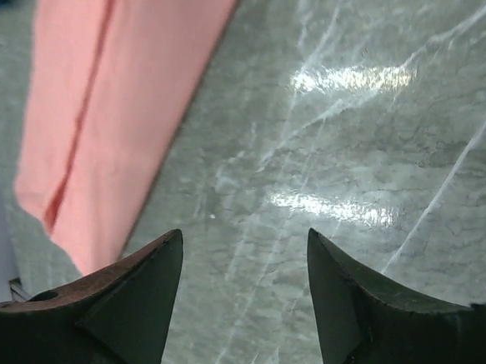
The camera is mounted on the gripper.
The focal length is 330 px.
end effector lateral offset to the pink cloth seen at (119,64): 13 centimeters to the left
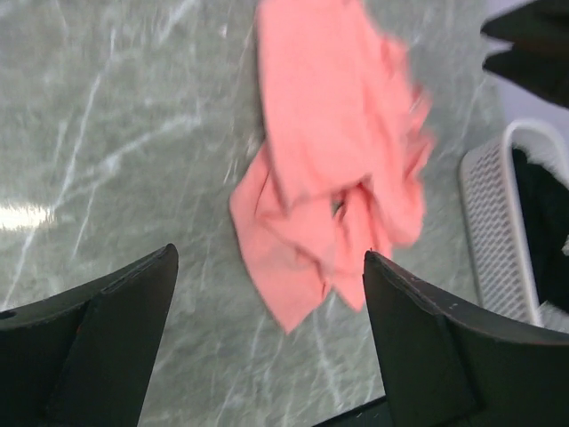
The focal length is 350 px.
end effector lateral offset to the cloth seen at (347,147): 7 centimeters to the right
